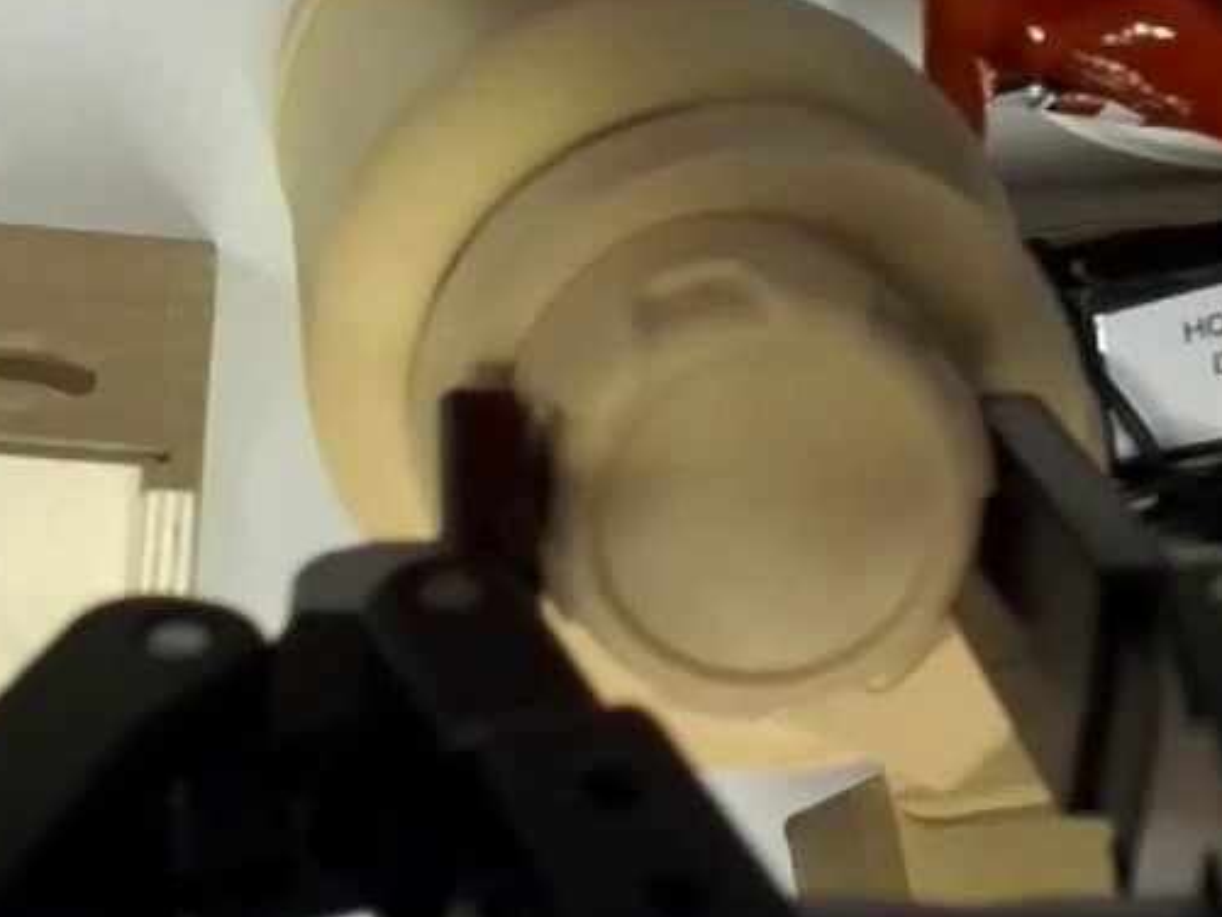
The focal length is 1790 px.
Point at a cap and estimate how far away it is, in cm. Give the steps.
Pixel: (750, 396)
Endpoints: (722, 217), (799, 703)
Size in the image = √((799 - 722)² + (703 - 217)²) = 492 px
True size ≈ 4.4 cm
Distance from the camera = focal length · true size / size in the image = 1790 · 4.4 / 492 = 16.0 cm
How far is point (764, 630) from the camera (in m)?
0.15
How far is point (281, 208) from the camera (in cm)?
40.8
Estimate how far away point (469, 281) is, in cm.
18.4
